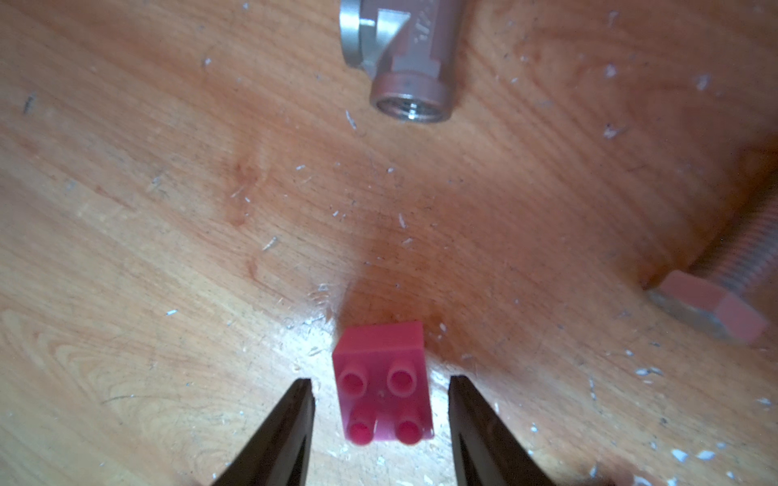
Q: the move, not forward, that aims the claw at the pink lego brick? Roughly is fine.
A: Right: 0 mm; up: 8 mm.
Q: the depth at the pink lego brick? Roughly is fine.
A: 88 mm.
